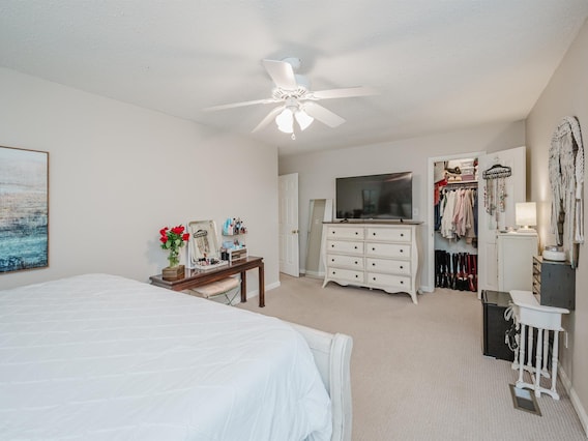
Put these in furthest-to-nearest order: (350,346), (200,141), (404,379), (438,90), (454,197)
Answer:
(454,197) > (200,141) > (438,90) > (404,379) > (350,346)

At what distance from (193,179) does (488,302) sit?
131 inches

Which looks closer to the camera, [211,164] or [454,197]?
[211,164]

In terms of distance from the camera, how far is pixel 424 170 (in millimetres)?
4184

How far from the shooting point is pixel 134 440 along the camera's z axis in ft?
2.23

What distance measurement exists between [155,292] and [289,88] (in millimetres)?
1659

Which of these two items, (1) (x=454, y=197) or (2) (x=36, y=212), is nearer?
(2) (x=36, y=212)

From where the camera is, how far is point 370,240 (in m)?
4.11

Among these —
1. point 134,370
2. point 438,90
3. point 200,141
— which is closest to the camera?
point 134,370

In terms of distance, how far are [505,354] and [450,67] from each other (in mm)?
2424

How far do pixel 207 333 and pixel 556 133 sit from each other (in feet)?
9.16

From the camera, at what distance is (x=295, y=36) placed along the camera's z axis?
1.71 metres

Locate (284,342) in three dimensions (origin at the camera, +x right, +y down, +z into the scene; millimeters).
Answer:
(-41, 517, 1160)

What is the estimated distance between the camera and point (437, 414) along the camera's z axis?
173 cm

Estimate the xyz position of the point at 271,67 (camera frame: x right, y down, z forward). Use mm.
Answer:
(-129, -891, 1596)

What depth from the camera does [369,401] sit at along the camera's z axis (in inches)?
73.4

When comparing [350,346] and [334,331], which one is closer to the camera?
[350,346]

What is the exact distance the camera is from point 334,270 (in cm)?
447

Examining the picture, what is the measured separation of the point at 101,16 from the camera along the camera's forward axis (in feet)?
5.08

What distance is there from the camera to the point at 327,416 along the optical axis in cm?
114

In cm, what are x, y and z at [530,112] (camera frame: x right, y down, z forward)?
(275, -126, 313)

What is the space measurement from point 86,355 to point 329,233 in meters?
3.72

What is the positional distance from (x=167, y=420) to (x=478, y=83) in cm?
312
